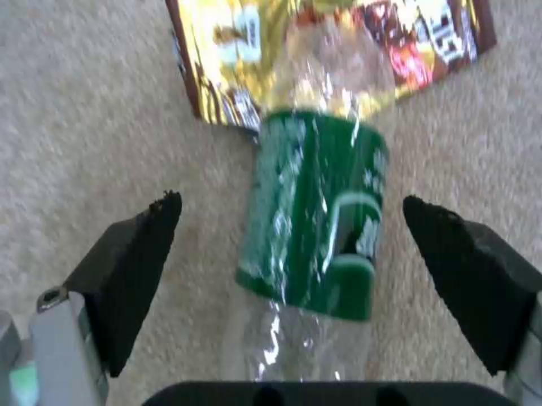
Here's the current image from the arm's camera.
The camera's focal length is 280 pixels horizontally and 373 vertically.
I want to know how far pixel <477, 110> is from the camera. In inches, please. Estimated at 7 inches.
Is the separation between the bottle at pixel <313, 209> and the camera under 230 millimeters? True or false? True
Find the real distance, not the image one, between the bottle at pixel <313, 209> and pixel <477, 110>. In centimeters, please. Roughly 16 centimeters.
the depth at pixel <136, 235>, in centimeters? Looks like 9 centimeters.
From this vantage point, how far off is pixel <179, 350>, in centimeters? Somewhere near 14 centimeters.
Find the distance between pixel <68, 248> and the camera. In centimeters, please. 14 centimeters or so.
